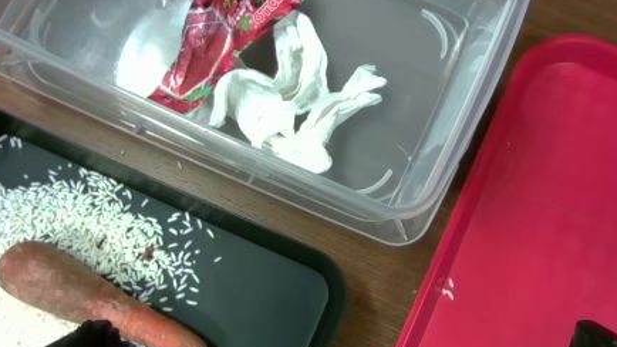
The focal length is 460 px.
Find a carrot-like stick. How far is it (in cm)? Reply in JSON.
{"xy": [93, 297], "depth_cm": 25.7}
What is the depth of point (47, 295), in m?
0.250
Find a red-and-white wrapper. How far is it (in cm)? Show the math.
Location: (226, 30)
Endpoints: (193, 3), (241, 51)
Span in the image = √((241 − 193)² + (51 − 3)²) = 68 px
Actual span ≈ 4.0 cm
Distance = focal length × actual span ÷ span in the image = 460 × 4.0 ÷ 68 = 27.1 cm
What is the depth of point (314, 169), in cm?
27.8
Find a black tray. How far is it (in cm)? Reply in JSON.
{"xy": [269, 300], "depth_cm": 28.5}
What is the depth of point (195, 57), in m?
0.281
